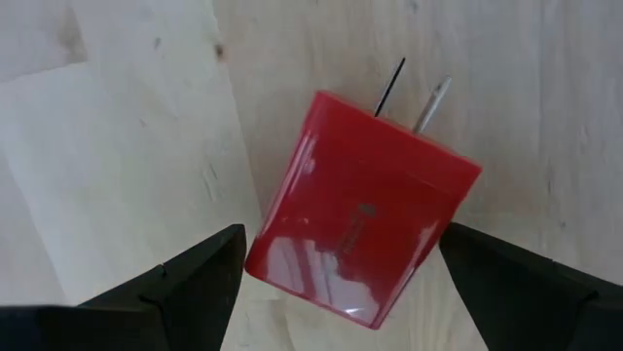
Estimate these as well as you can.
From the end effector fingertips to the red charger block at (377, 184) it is 0.031 meters.
